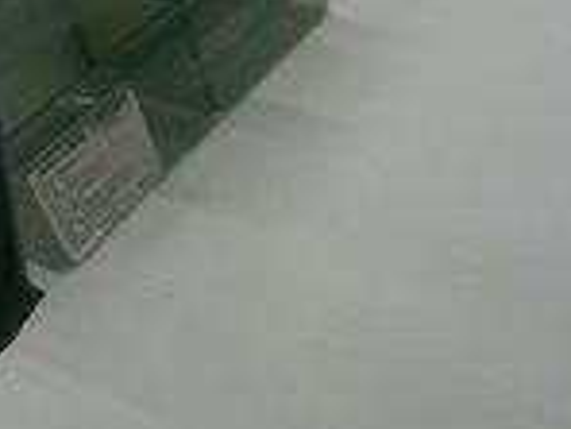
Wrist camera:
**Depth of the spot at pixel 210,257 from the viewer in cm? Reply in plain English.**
I'd estimate 20.1 cm.

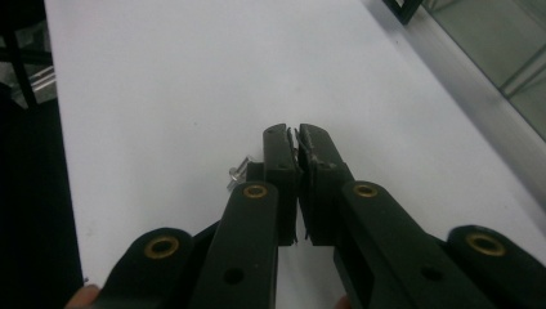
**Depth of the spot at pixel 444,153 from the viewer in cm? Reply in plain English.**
I'd estimate 10.5 cm.

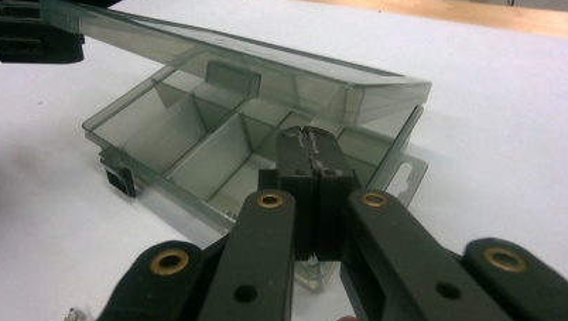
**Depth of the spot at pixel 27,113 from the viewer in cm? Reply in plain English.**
I'd estimate 31.1 cm.

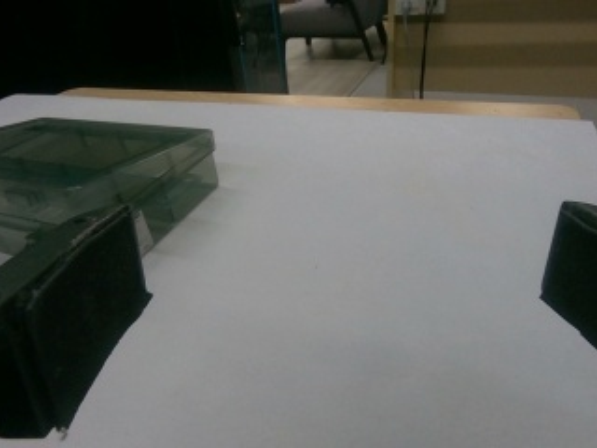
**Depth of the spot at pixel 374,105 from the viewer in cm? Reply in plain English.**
I'd estimate 52.3 cm.

